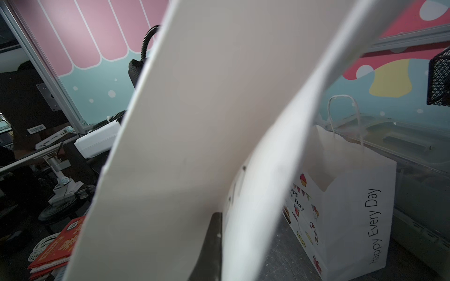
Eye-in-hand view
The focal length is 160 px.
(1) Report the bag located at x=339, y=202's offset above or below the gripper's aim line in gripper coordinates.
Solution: Down: 13.9 cm
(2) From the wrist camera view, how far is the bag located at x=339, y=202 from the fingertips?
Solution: Approx. 29.1 cm
